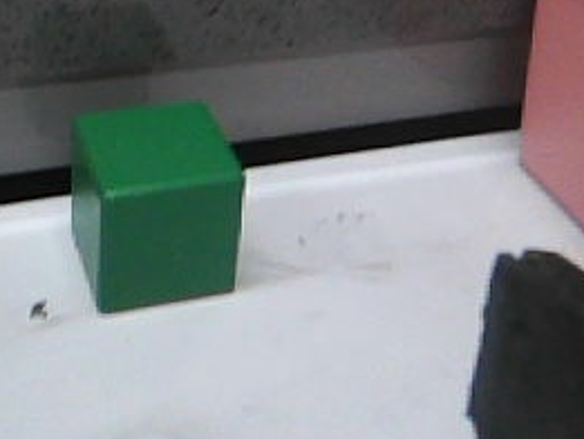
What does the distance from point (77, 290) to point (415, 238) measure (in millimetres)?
128

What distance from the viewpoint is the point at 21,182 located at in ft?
1.36

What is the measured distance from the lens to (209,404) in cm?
34.7

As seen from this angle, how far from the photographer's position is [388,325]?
38.4cm

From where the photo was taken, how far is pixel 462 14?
435mm

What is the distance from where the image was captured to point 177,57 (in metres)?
0.40

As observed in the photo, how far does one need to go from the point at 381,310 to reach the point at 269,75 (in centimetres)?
10.0

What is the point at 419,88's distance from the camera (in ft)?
1.49

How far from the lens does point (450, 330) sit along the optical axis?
38.5 cm

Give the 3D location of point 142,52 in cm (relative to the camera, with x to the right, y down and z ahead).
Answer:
(-5.5, -6.0, 39.5)

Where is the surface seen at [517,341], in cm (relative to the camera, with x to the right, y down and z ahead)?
(2.1, 1.1, 10.9)

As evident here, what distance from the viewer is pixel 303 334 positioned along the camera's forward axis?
14.83 inches

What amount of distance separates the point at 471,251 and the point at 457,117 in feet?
0.27

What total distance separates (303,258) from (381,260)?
1.13 inches

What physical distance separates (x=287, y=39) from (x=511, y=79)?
0.366ft

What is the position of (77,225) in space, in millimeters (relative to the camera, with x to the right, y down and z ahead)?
(-76, 2, 391)

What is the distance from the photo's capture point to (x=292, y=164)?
1.487 feet

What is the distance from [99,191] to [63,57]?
0.207 ft
